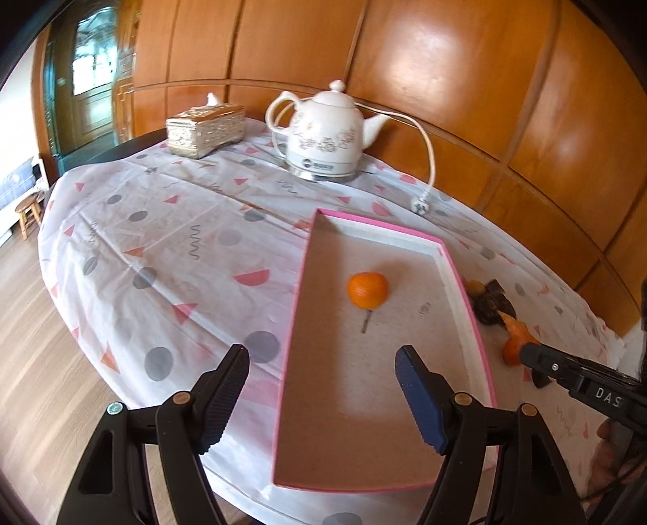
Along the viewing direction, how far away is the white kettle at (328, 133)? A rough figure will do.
37 centimetres
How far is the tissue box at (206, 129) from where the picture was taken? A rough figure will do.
42 centimetres
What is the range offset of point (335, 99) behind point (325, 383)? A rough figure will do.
17 centimetres
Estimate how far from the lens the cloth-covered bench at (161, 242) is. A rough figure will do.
26 centimetres
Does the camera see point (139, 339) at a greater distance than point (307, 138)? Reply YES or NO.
NO
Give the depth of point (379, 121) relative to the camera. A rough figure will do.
39 centimetres
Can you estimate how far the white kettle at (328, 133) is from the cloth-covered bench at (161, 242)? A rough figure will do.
32 centimetres
